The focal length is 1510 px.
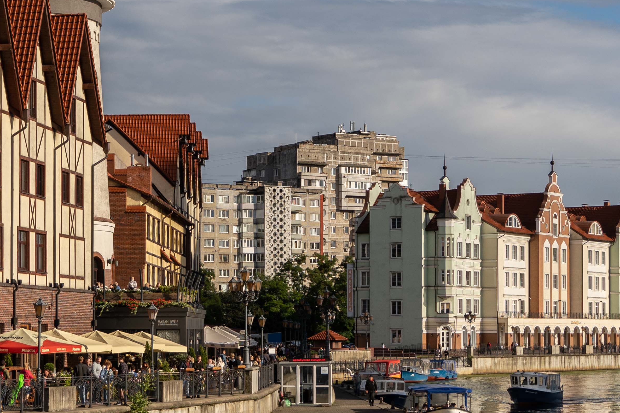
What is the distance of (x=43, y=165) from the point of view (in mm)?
56286

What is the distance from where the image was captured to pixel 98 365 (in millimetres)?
52477

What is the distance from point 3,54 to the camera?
171ft

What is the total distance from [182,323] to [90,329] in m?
7.29

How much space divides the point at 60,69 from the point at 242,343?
22754mm

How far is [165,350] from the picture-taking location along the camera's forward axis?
186 ft

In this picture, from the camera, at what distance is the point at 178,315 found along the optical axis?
67693 millimetres

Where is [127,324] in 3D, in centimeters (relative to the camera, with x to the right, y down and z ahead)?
(-803, 520, 6589)

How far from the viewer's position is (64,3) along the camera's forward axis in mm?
71326

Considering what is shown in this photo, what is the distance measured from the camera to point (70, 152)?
6004 cm

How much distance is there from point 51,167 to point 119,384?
37.4 ft

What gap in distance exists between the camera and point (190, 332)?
67958 mm

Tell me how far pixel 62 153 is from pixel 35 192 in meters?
4.28

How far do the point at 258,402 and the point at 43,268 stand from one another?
12.0 metres

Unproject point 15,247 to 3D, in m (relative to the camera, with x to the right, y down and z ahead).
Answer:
(-10.32, 1.44, 52.38)

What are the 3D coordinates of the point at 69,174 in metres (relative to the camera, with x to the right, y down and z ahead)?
(-9.59, -1.29, 59.70)

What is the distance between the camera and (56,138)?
5809cm
